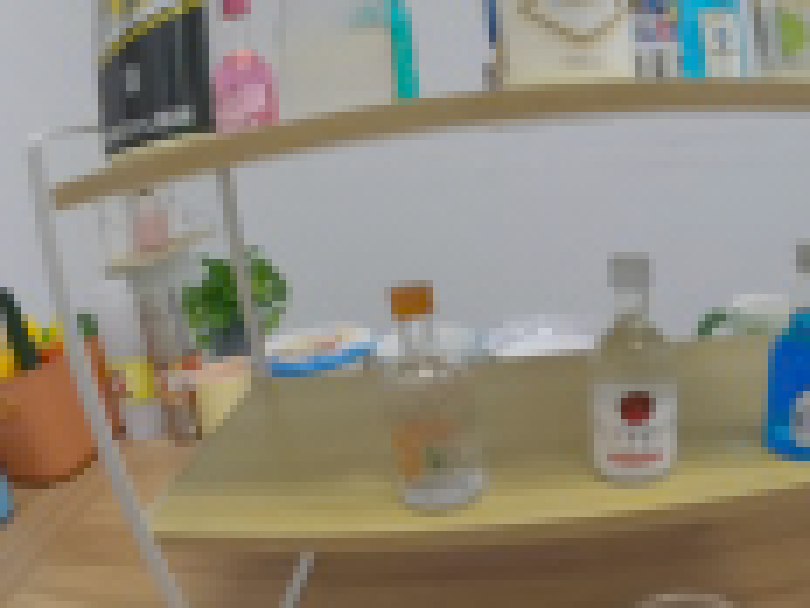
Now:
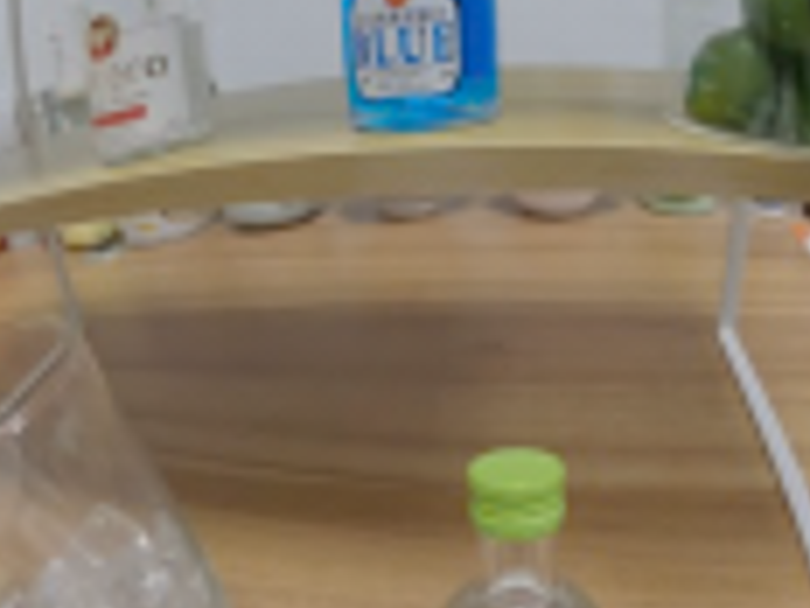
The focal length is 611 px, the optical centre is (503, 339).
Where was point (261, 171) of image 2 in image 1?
[762, 494]
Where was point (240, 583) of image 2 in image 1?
out of view
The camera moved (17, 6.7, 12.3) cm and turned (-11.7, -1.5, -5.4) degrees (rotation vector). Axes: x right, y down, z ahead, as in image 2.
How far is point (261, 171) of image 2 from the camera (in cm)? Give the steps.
In image 1: (762, 494)
Lens distortion: too large to triangulate
Depth by eye ≈ 12.8 cm
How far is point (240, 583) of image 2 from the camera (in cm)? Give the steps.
In image 1: out of view, so can't triangulate
Depth by eye ≈ 21.1 cm
